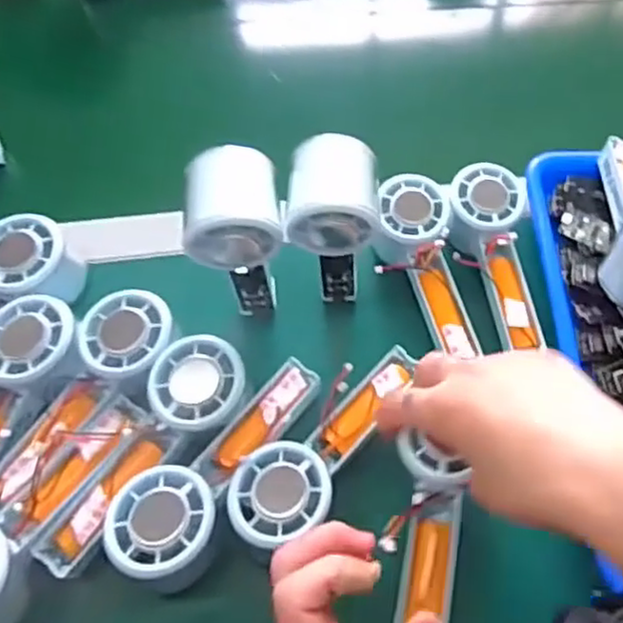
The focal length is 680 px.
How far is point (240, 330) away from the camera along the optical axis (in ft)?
1.76

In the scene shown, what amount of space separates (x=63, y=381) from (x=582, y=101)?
66.7cm

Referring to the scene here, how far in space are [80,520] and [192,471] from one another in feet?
0.23

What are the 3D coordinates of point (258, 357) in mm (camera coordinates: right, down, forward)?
(-34, 30, 521)

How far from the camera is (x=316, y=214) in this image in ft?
1.34

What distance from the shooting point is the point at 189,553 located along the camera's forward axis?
1.382 feet

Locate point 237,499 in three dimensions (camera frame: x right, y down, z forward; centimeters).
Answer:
(-3.7, 10.3, 42.7)

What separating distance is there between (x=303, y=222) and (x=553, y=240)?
0.22 meters

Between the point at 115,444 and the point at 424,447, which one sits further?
the point at 115,444

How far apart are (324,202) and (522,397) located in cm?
16.6

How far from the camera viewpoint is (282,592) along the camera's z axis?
344 mm

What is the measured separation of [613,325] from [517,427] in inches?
7.99

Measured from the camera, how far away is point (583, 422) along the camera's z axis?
30.8 centimetres

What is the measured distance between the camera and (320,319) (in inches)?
21.23

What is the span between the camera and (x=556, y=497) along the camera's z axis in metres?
0.31

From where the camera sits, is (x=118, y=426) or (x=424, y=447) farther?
(x=118, y=426)

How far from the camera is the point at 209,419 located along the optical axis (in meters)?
0.46

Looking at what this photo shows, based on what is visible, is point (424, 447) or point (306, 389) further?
point (306, 389)

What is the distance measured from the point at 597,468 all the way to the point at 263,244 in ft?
0.75

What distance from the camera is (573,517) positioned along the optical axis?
0.30 m

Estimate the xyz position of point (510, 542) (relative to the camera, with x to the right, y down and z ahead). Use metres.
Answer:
(0.136, 0.152, 0.476)
